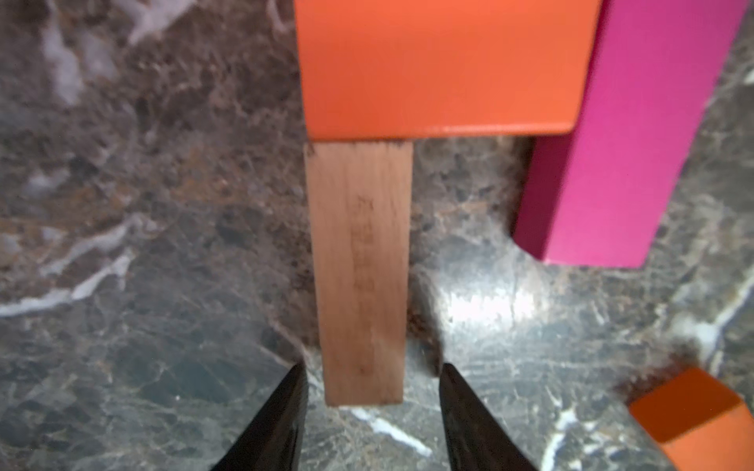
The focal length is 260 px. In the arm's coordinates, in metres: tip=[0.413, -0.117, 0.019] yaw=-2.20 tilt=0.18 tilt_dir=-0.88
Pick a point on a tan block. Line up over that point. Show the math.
Tan block: pixel (361, 269)
Going straight down, the gripper lands at: (370, 378)
Gap right in the image ≈ -0.003 m
Gap up in the image ≈ 0.046 m
Image right, in the arm's axes = (cos(yaw), sin(yaw)) = (cos(-2.20), sin(-2.20)) = (-0.589, -0.808)
Image up, in the arm's axes = (-sin(yaw), cos(yaw)) = (0.808, -0.589)
Move = gap right × image right + gap up × image up = -0.003 × (-0.589, -0.808) + 0.046 × (0.808, -0.589) = (0.039, -0.025) m
Goal = tip + move = (0.413, -0.117) + (0.039, -0.025) = (0.452, -0.142) m
Distance to move = √(0.039² + (-0.025)²) = 0.046 m
Lined up before moving (within 0.02 m)? 0.046 ≥ 0.02, so no
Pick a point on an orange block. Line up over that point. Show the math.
Orange block: pixel (441, 65)
Going straight down, the gripper lands at: (370, 378)
Gap right in the image ≈ 0.015 m
Gap up in the image ≈ 0.090 m
Image right, in the arm's axes = (cos(yaw), sin(yaw)) = (cos(-2.20), sin(-2.20)) = (-0.589, -0.808)
Image up, in the arm's axes = (-sin(yaw), cos(yaw)) = (0.808, -0.589)
Move = gap right × image right + gap up × image up = 0.015 × (-0.589, -0.808) + 0.090 × (0.808, -0.589) = (0.064, -0.065) m
Goal = tip + move = (0.413, -0.117) + (0.064, -0.065) = (0.477, -0.182) m
Distance to move = √(0.064² + (-0.065)²) = 0.091 m
Lined up before moving (within 0.02 m)? 0.091 ≥ 0.02, so no
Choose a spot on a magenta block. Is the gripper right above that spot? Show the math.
Magenta block: pixel (612, 142)
Going straight down, the gripper lands at: (370, 378)
Gap right in the image ≈ 0.055 m
Gap up in the image ≈ 0.076 m
Image right, in the arm's axes = (cos(yaw), sin(yaw)) = (cos(-2.20), sin(-2.20)) = (-0.589, -0.808)
Image up, in the arm's axes = (-sin(yaw), cos(yaw)) = (0.808, -0.589)
Move = gap right × image right + gap up × image up = 0.055 × (-0.589, -0.808) + 0.076 × (0.808, -0.589) = (0.029, -0.089) m
Goal = tip + move = (0.413, -0.117) + (0.029, -0.089) = (0.442, -0.206) m
Distance to move = √(0.029² + (-0.089)²) = 0.094 m
Lined up (within 0.02 m)? 0.094 ≥ 0.02, so no
